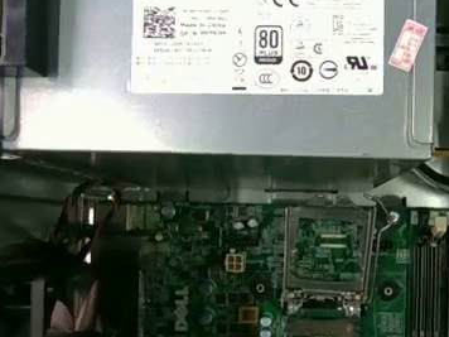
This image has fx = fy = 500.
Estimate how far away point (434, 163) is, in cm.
30.1
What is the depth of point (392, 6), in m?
0.153
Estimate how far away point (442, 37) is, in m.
0.303
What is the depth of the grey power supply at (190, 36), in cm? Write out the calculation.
Actual size ≈ 11.6 cm
Edge pixels: (59, 34), (433, 41)
Size in the image = √((433 − 59)² + (41 − 34)²) = 374 px
Distance from the camera = focal length × actual size ÷ size in the image = 500 × 11.6 ÷ 374 = 15.5 cm
